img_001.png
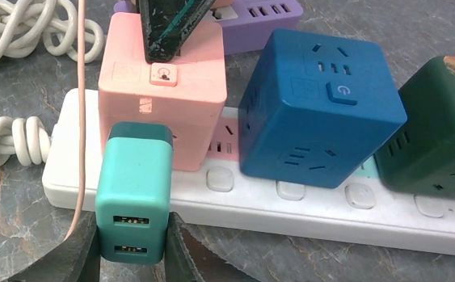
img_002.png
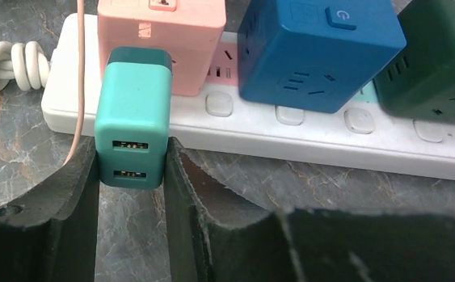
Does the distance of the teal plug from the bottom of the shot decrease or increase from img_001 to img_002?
increase
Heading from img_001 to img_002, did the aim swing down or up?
down
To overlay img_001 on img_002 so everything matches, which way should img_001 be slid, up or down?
up
